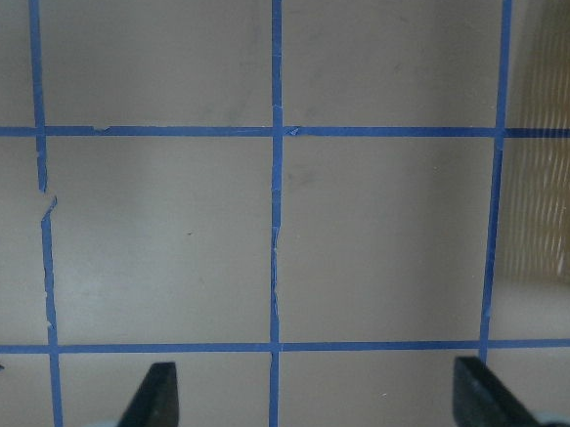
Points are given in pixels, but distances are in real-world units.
the spot at pixel (441, 30) ↔ the spot at pixel (26, 302) distance	20.8 in.
distance between the spot at pixel (371, 33) and the spot at pixel (220, 405)	17.3 in.
the spot at pixel (441, 30) z distance from camera	18.4 in.
